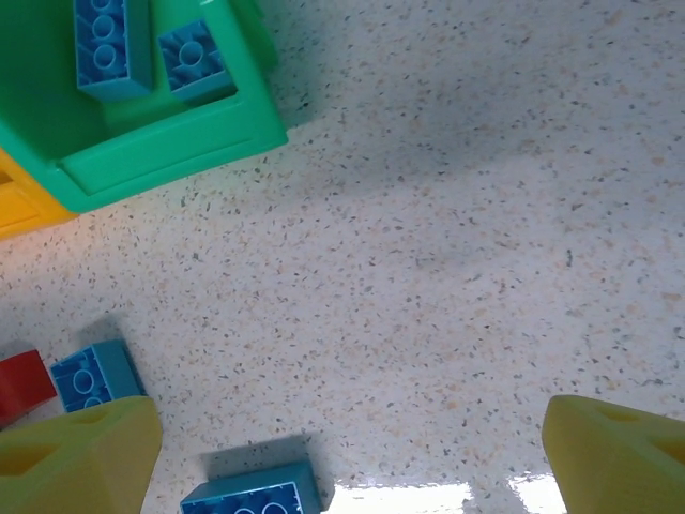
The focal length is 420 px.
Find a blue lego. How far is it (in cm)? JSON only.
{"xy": [110, 27], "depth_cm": 22.4}
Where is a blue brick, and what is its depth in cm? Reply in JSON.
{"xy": [96, 375], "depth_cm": 22.1}
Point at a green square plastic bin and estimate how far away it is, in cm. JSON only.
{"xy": [96, 154], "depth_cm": 19.4}
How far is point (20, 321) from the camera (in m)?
0.26
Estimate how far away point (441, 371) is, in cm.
20.5
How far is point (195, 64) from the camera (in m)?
0.21
